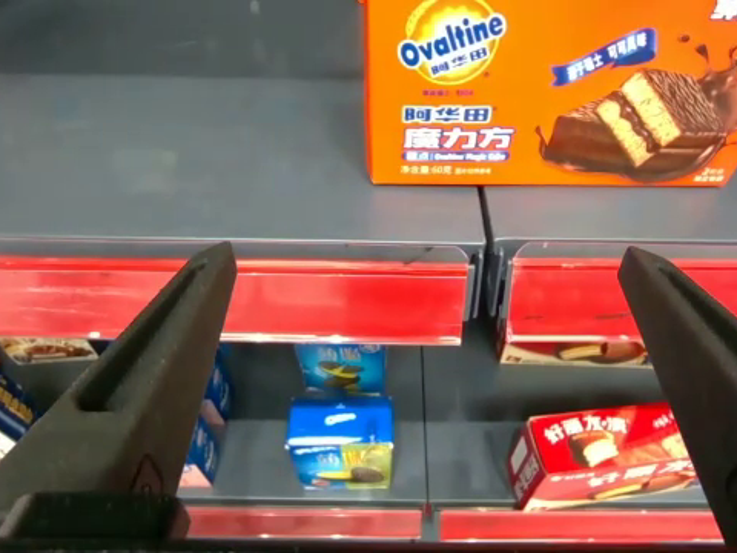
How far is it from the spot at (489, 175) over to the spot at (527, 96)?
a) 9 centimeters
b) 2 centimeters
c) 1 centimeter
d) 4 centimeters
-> d
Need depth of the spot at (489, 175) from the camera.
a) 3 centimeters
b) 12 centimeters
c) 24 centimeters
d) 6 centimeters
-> c
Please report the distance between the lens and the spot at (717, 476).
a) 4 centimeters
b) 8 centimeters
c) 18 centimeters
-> b
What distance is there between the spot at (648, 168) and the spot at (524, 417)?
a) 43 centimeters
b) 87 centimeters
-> a
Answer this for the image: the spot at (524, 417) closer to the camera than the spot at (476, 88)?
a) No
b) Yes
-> a
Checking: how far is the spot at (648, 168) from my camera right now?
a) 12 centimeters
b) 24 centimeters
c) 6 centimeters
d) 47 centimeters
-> b
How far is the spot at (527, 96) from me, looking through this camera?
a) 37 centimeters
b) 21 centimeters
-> b
